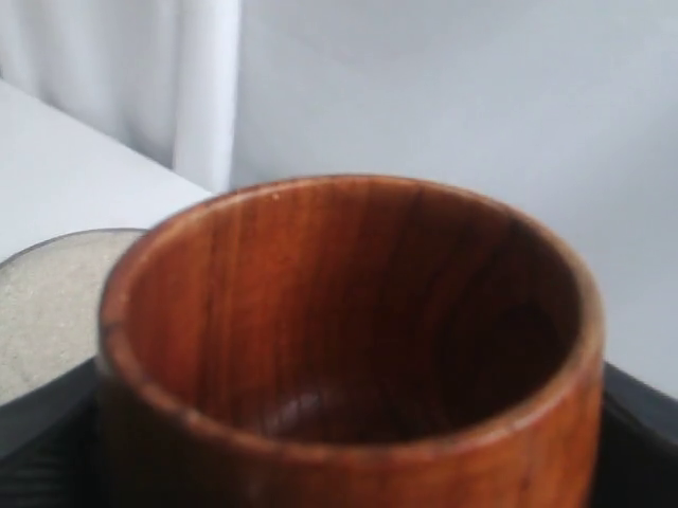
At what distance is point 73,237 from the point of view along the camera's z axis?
51.0 cm

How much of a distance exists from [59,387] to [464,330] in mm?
77

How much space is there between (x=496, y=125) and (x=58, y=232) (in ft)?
1.538

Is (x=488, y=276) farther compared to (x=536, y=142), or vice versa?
(x=536, y=142)

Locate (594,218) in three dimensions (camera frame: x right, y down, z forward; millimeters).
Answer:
(236, -12, 484)

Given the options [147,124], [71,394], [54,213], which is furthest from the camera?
[147,124]

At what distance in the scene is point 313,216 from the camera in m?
0.113

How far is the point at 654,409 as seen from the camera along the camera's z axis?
78 mm

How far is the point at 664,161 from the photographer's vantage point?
0.432 m

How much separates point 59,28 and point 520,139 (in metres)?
0.637

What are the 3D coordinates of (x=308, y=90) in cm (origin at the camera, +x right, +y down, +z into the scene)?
(-3.4, -16.2, 59.9)

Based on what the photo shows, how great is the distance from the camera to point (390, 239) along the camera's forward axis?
11.6cm

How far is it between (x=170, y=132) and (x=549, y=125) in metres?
0.481

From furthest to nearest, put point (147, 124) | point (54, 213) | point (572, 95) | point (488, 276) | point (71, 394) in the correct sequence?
1. point (147, 124)
2. point (54, 213)
3. point (572, 95)
4. point (488, 276)
5. point (71, 394)

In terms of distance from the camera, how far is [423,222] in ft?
0.370

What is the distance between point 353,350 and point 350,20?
47.4cm

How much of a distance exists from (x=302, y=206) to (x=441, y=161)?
1.498ft

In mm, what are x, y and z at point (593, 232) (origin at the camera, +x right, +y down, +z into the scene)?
(238, 0, 489)

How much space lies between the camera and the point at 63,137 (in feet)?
2.367

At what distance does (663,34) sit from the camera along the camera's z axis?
397mm

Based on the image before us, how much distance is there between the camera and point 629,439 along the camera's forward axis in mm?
76

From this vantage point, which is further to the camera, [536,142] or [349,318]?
[536,142]

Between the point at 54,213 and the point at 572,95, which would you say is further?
the point at 54,213
